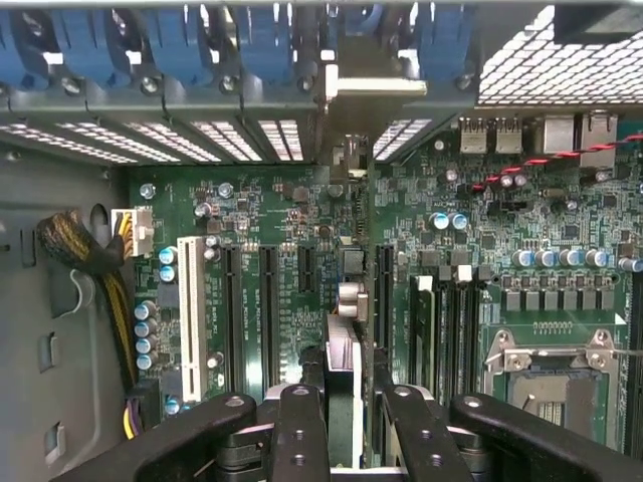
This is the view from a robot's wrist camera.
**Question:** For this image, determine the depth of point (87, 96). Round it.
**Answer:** 10cm

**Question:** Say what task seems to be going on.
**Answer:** The gripper seems to be inserting a card into a slot on the circuit board or removing it.

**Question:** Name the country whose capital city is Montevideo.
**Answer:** Uruguay

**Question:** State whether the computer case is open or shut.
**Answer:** Open

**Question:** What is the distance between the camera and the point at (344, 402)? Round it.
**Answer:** 12cm

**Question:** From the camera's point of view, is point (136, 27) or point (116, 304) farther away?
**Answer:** point (116, 304)

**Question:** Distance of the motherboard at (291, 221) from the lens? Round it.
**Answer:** 21cm

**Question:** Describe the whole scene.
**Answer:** A black robotic gripper reaches into an open metal computer case containing a large green circuit board. A card stands on edge near the middle, among long slots and many small components. Blue plastic parts and perforated metal line the top, and a bundle of dark and yellow wires runs down the left.

